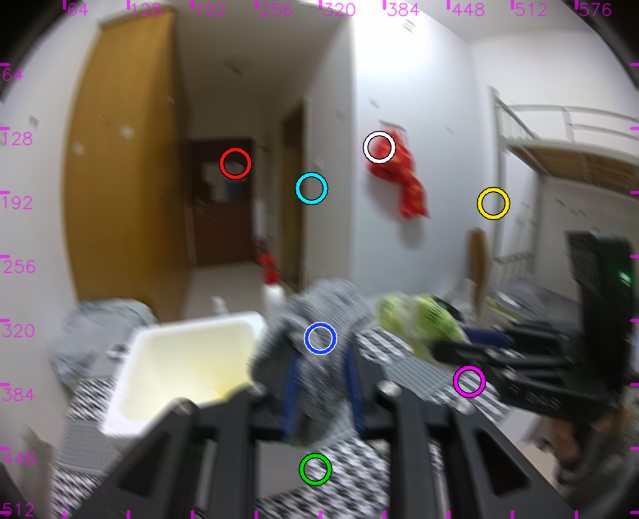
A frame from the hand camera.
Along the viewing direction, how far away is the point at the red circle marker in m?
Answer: roughly 3.41 m
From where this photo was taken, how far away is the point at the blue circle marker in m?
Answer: roughly 0.11 m
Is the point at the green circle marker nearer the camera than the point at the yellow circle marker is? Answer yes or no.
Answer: yes
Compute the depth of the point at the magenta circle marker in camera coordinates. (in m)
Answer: roughly 0.38 m
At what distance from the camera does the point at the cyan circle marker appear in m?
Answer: roughly 2.02 m
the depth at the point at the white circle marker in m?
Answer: roughly 1.36 m
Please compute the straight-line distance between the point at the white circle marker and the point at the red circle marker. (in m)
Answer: roughly 2.85 m
